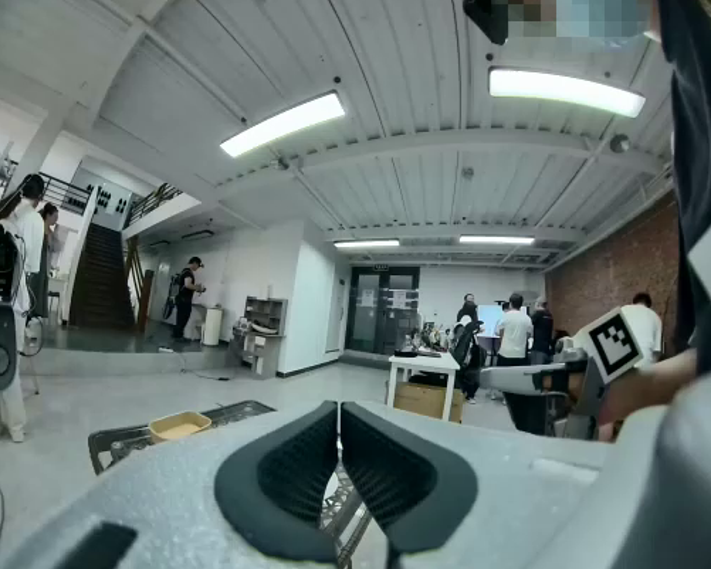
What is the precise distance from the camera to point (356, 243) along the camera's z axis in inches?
152.22

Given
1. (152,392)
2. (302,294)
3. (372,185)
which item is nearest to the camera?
(152,392)

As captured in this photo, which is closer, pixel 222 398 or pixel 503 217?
pixel 222 398

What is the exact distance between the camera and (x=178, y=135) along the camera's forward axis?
1.738m

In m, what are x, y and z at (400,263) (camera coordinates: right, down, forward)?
(1.145, -0.540, 5.359)

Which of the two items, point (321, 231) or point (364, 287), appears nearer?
point (321, 231)

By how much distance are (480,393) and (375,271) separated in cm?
382.4

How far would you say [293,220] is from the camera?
3893mm

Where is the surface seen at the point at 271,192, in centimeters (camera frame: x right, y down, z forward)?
(-129.2, -146.7, 307.5)

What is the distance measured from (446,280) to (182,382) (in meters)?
5.673

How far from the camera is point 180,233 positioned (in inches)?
176.80

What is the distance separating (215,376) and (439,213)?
14.409 feet

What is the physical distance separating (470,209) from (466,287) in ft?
8.009

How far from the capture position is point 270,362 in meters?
3.099

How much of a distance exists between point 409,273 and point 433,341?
2828 mm

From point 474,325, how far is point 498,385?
2248mm

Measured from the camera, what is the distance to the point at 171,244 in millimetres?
5219

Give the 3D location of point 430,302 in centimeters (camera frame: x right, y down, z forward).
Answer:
(188.8, 45.2, 523.7)

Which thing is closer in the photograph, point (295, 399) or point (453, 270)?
point (295, 399)

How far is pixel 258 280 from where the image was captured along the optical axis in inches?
149.28

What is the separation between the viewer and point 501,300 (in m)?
4.730

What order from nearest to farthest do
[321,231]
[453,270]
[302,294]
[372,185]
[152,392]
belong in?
[152,392] < [372,185] < [302,294] < [321,231] < [453,270]

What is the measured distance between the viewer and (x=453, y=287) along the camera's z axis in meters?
5.152
